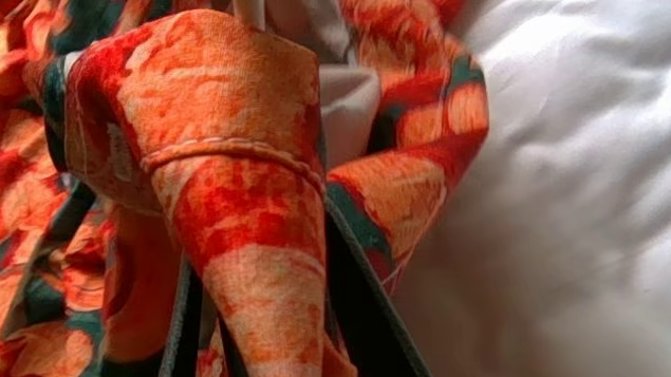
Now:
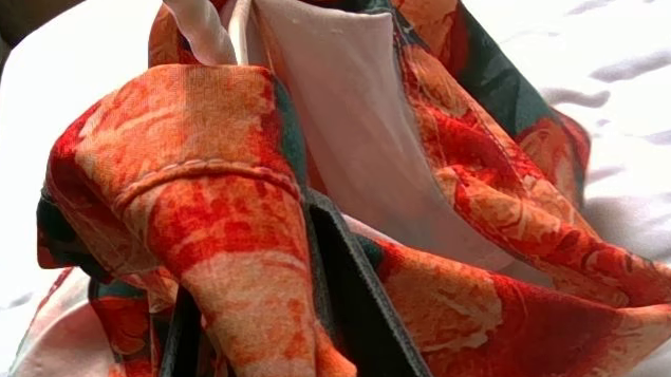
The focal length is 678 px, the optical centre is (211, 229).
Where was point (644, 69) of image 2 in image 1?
out of view
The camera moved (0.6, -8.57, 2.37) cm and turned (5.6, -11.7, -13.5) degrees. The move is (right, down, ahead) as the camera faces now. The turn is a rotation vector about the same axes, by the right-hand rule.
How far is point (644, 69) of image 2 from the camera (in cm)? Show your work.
Match in image 1: out of view, so can't triangulate
Estimated depth ≈ 40.8 cm
